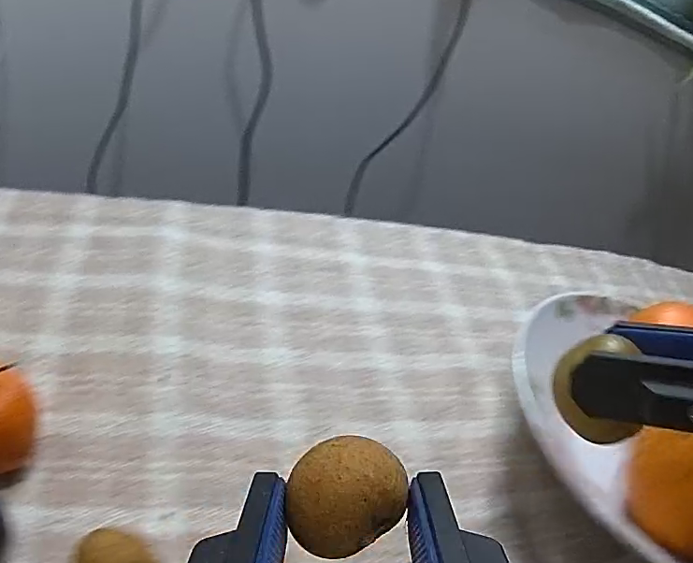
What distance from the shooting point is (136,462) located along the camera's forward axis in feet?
0.597

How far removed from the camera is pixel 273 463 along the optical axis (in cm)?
19.8

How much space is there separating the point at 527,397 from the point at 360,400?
0.069 m

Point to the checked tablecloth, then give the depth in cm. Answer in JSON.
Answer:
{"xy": [192, 320], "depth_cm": 24.3}

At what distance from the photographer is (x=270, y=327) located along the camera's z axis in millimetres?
255

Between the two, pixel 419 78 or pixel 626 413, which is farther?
pixel 419 78

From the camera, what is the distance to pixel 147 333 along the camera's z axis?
22.9 cm

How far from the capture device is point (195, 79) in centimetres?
44.8

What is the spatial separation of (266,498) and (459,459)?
13.7cm

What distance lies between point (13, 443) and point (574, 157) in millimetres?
582

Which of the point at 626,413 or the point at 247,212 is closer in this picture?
the point at 626,413

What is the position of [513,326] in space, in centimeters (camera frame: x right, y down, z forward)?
(9.3, 2.4, 30.9)

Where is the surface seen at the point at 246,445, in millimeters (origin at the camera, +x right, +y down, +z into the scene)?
(-37, 59, 201)

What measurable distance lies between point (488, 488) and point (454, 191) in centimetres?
40.8

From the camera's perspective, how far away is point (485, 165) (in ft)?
1.855

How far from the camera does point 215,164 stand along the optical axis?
50.4cm

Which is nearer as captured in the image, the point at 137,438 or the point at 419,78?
the point at 137,438

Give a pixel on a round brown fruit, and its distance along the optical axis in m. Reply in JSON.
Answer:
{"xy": [348, 495], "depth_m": 0.107}

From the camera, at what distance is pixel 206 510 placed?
0.176m
